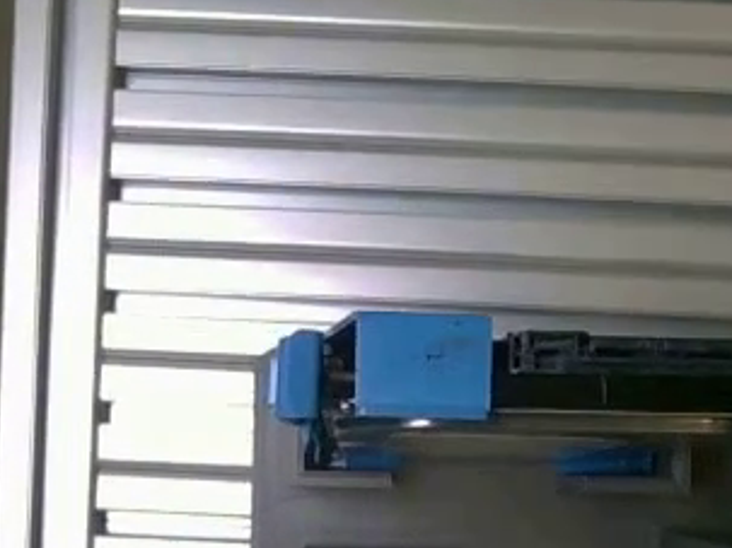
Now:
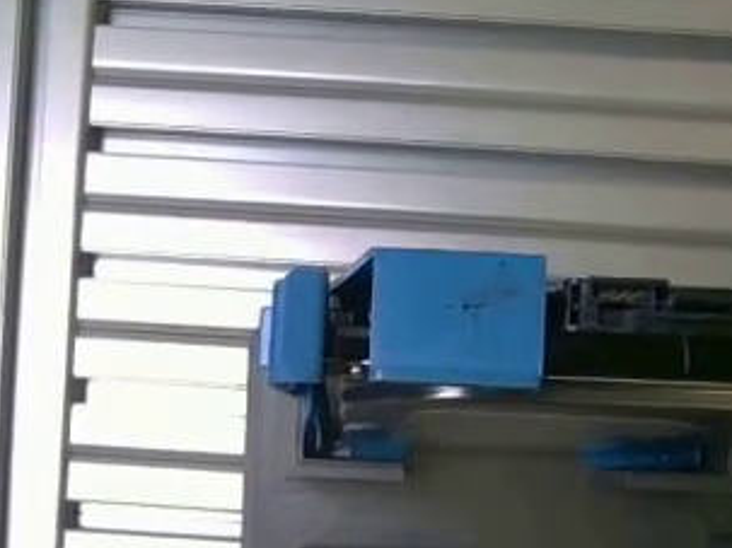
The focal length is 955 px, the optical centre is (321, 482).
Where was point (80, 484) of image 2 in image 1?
[108, 494]
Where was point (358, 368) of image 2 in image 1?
[347, 405]
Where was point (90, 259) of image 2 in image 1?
[113, 295]
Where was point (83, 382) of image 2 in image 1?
[107, 405]
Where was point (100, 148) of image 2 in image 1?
[120, 198]
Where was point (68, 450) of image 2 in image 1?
[96, 465]
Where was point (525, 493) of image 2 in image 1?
[500, 496]
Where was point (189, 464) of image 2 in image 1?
[205, 475]
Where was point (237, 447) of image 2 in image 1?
[247, 460]
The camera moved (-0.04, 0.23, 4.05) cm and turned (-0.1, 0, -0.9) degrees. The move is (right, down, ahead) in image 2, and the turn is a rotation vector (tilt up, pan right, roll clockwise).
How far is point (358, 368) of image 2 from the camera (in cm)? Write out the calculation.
Same point in image 1: (347, 405)
Lens distortion: small
Corrected for the turn = (347, 405) rotated by (0.1, 0, 0.9) degrees = (348, 404)
Disparity in y = 404 - 368 = 36 px
Pixels from centre = 404 - 482 = -78 px
Depth = (focal length * move down - pixels from centre * move ahead) / disparity = (955 * 0.23 - (-78) * 4.05) / 36 = (219.65 - (-315.9)) / 36 = 535.55 / 36 = 14.9 cm
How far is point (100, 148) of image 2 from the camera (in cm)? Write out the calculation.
Same point in image 1: (120, 198)
Lens distortion: small
Corrected for the turn = (120, 198) rotated by (0.1, 0, 0.9) degrees = (124, 193)
Disparity in y = 193 - 148 = 45 px
Pixels from centre = 193 - 482 = -289 px
Depth = (focal length * move down - pixels from centre * move ahead) / disparity = (955 * 0.23 - (-289) * 4.05) / 45 = (219.65 - (-1170.45)) / 45 = 1390.1 / 45 = 30.9 cm
